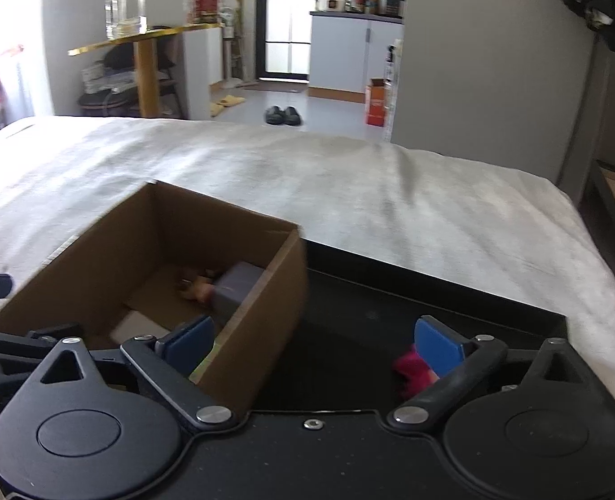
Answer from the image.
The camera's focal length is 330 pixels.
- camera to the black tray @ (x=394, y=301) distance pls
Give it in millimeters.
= 292
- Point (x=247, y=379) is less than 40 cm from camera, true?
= Yes
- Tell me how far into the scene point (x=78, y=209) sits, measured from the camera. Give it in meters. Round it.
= 0.40
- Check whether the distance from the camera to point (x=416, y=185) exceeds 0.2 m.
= Yes
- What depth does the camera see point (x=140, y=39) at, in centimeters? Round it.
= 69
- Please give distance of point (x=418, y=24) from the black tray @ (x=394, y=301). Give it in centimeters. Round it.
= 130
